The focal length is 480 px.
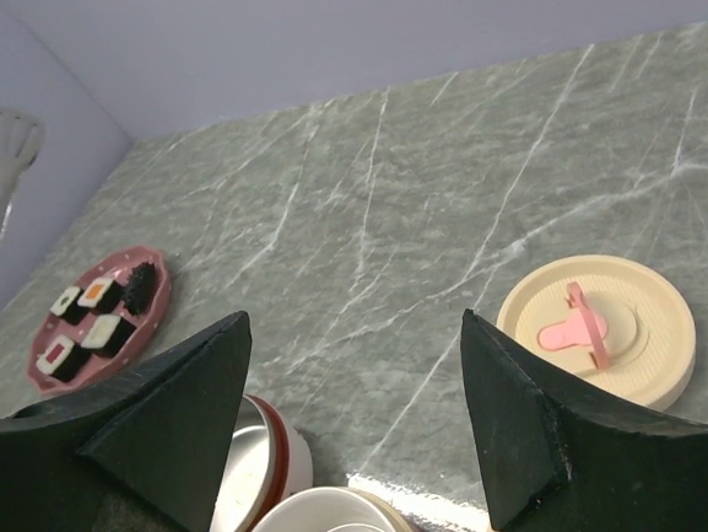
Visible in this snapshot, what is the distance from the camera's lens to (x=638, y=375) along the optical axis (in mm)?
273

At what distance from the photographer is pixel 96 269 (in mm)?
628

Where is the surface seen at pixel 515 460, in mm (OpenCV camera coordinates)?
(30, 36, 89)

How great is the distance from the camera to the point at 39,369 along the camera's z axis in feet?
1.711

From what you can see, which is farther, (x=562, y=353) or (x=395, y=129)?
(x=395, y=129)

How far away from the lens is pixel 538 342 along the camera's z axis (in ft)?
1.015

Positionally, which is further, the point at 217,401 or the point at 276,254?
the point at 276,254

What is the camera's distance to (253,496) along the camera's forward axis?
13.58 inches

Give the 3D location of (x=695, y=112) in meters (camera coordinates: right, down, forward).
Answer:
(0.281, -0.126, 0.384)

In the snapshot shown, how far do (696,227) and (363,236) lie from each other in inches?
10.70

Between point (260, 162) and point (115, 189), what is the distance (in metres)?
0.319

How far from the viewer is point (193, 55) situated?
0.713 m

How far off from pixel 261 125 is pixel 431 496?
0.576m

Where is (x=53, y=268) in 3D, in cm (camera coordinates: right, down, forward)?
(-45.3, 0.4, 73.6)

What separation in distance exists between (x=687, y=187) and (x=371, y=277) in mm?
257

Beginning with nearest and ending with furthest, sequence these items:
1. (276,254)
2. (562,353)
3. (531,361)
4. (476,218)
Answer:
(531,361) → (562,353) → (476,218) → (276,254)

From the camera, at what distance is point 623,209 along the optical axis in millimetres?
359

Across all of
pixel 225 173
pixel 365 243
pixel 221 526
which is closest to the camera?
pixel 221 526

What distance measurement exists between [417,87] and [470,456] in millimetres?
447

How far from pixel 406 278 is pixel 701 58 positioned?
0.330 meters

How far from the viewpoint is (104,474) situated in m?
0.071

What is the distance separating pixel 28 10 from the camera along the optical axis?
760 millimetres

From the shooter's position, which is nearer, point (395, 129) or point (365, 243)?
point (365, 243)
